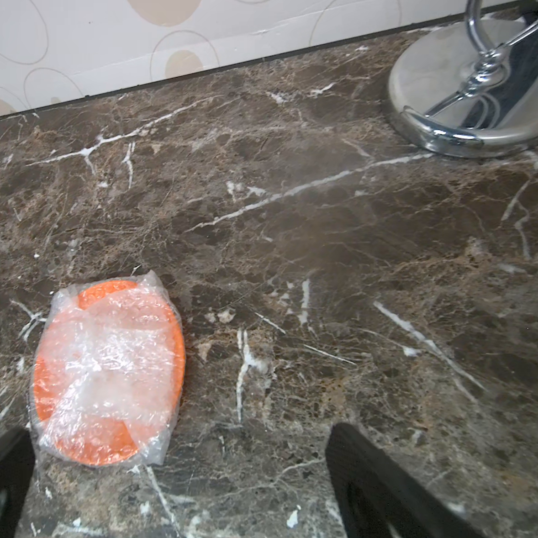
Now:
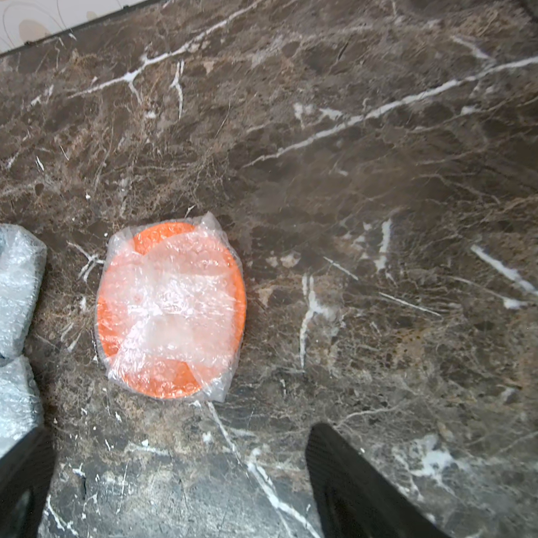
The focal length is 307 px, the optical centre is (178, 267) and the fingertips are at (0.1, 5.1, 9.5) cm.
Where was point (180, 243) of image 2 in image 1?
[123, 299]
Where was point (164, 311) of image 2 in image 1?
[103, 367]
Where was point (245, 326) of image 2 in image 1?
[185, 381]
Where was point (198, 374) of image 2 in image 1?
[135, 434]
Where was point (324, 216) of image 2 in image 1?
[254, 276]
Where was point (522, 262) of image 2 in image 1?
[413, 315]
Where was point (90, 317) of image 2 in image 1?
[27, 378]
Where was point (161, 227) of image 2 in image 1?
[106, 285]
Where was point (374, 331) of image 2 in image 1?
[301, 381]
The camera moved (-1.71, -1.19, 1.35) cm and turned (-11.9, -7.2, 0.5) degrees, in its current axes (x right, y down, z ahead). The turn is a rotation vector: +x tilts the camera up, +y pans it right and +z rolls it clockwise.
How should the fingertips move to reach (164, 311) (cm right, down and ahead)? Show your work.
In image 1: (103, 367)
Lens distortion: small
Without the rotation = (103, 367) rotated by (11.9, 7.2, -0.5) degrees = (146, 299)
Shift in x = 146 - 164 = -18 px
Pixels from centre = 146 - 178 = -32 px
Depth = (focal length × move right - pixels from centre × move ahead) / shift = (307 × (-1.71) - (-32) × 1.35) / (-18) = (-524.97 - (-43.2)) / (-18) = -481.77 / (-18) = 26.8 cm
Right of the camera ≈ -1.3 cm
Down from the camera ≈ 3.6 cm
Offset = (right, down, depth) - fingertips = (-1.3, 3.6, 26.8) - (0.1, 5.1, 9.5) = (-1.4, -1.5, 17.3) cm
Between the fingers? no
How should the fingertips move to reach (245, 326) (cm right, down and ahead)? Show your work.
In image 1: (185, 381)
Lens distortion: small
Without the rotation = (185, 381) rotated by (11.9, 7.2, -0.5) degrees = (223, 313)
Shift in x = 223 - 245 = -22 px
Pixels from centre = 223 - 178 = 45 px
Depth = (focal length × move right - pixels from centre × move ahead) / shift = (307 × (-1.71) - 45 × 1.35) / (-22) = (-524.97 - 60.75) / (-22) = -585.72 / (-22) = 26.6 cm
Right of the camera ≈ 5.8 cm
Down from the camera ≈ 4.7 cm
Offset = (right, down, depth) - fingertips = (5.8, 4.7, 26.6) - (0.1, 5.1, 9.5) = (5.7, -0.4, 17.1) cm
Between the fingers? no
